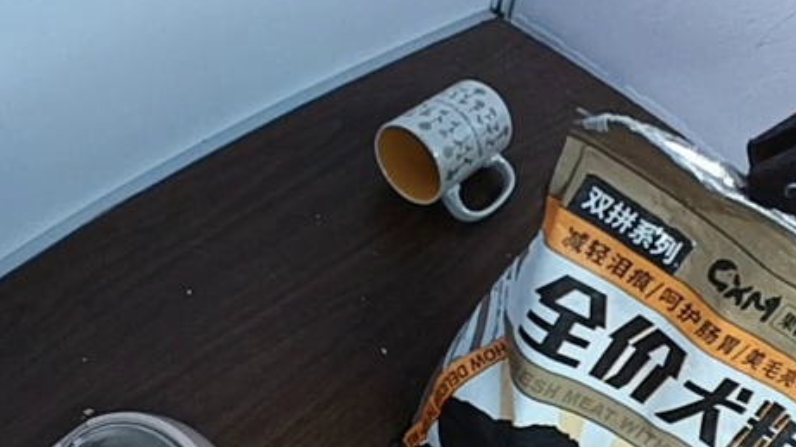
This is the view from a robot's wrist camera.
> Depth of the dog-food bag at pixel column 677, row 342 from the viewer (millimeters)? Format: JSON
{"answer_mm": 259}
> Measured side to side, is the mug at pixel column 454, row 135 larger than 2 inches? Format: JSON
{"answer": true}
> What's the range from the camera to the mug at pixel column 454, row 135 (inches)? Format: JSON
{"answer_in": 21.1}
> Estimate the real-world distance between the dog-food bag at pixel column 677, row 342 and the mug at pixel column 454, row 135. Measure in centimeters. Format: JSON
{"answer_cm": 32.5}
